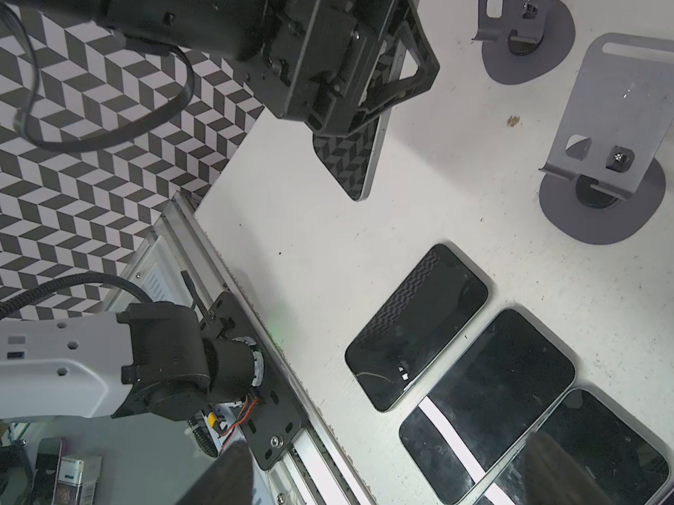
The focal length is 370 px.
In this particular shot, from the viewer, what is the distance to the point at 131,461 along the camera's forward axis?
1.691 feet

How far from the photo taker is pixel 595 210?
0.272 metres

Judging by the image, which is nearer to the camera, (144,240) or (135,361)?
(135,361)

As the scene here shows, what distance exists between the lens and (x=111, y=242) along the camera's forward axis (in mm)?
607

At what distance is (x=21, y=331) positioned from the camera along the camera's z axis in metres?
0.277

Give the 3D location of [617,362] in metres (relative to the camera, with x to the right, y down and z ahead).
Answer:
(0.201, 0.073, 0.243)

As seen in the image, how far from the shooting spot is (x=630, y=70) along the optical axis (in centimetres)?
19.8

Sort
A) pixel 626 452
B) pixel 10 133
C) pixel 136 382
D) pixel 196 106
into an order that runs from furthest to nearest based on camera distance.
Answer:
1. pixel 196 106
2. pixel 10 133
3. pixel 136 382
4. pixel 626 452

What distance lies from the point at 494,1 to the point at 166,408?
1.426 ft

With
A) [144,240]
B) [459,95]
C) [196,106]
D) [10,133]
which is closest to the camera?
[459,95]

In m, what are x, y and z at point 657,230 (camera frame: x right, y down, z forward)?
(0.236, -0.016, 0.248)

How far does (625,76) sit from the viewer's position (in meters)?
0.201

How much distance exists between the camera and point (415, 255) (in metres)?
0.353

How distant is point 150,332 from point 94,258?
0.356m

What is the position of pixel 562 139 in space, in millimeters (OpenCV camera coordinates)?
(153, -72, 234)

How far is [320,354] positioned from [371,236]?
12.8 centimetres

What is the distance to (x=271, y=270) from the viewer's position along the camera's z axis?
17.95 inches

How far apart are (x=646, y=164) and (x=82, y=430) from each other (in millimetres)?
754

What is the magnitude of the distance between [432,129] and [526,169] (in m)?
0.106

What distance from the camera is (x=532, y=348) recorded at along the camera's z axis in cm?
26.9

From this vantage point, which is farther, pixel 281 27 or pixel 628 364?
pixel 628 364

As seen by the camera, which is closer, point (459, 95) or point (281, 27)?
point (281, 27)

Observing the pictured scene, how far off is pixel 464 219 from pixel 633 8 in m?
0.221
